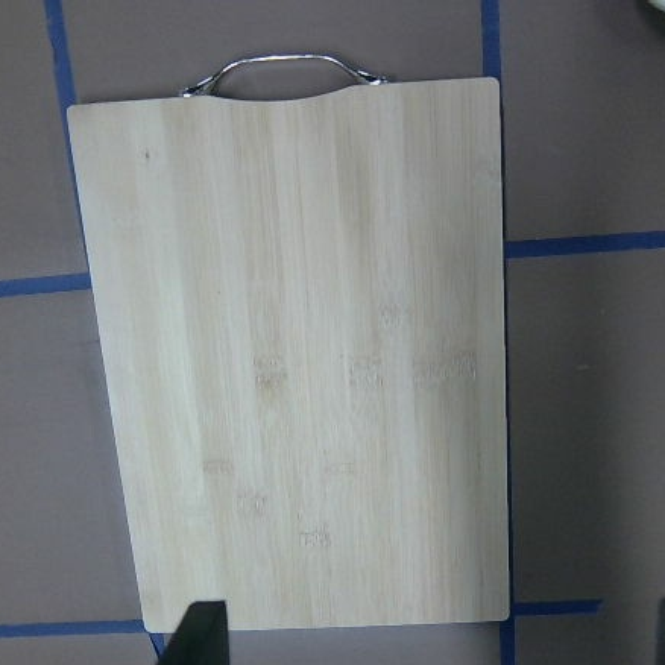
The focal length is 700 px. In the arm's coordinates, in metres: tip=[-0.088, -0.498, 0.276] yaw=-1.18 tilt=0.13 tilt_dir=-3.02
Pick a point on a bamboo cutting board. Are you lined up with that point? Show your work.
Bamboo cutting board: pixel (295, 257)
Where the gripper would land: (418, 361)
Offset right in the image ≈ -0.071 m
Offset up in the image ≈ 0.062 m
Image right, in the arm's axes = (cos(yaw), sin(yaw)) = (cos(-1.18), sin(-1.18)) = (0.381, -0.925)
Image up, in the arm's axes = (-sin(yaw), cos(yaw)) = (0.925, 0.381)
Move = offset right × image right + offset up × image up = -0.071 × (0.381, -0.925) + 0.062 × (0.925, 0.381) = (0.030, 0.089) m
New position = tip + move = (-0.088, -0.498) + (0.030, 0.089) = (-0.058, -0.409) m
Length of the move = √(0.030² + 0.089²) = 0.094 m
Lined up (within 0.02 m)? 0.094 ≥ 0.02, so no
